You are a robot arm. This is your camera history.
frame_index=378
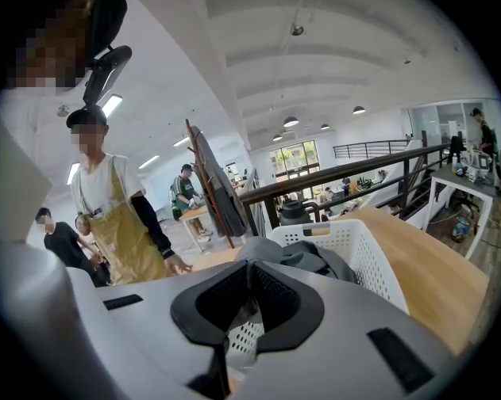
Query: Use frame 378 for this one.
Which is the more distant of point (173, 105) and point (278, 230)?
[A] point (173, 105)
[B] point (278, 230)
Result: A
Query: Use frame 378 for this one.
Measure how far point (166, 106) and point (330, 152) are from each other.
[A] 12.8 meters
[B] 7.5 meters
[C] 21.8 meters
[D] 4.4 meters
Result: B
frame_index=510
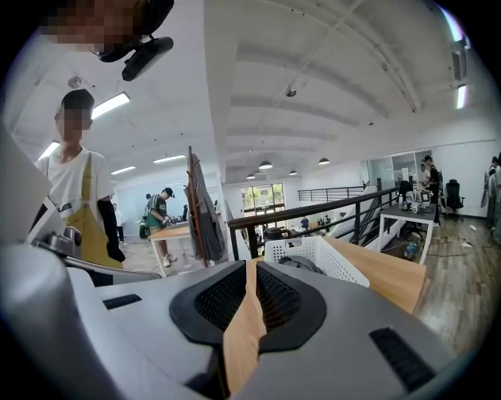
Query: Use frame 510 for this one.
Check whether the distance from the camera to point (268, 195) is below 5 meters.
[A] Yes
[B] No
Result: B
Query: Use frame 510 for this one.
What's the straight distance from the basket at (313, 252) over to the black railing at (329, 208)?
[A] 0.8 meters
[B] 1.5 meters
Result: A
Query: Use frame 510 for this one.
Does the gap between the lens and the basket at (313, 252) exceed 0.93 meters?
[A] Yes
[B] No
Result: B
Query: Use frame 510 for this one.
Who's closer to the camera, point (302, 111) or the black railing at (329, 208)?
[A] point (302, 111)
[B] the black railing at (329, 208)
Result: B
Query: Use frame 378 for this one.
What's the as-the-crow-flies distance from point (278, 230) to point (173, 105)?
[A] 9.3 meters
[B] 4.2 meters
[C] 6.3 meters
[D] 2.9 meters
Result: B
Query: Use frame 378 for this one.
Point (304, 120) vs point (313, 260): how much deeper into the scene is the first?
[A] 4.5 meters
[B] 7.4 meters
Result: A
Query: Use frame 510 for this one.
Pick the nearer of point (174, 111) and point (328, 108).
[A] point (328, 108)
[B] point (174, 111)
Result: B
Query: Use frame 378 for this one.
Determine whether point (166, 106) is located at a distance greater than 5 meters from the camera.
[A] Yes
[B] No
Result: B
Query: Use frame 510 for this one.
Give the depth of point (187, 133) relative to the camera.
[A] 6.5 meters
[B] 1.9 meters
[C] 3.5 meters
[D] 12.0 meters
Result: C
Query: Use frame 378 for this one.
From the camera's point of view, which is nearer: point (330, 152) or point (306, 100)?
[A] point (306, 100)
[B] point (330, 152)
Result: A
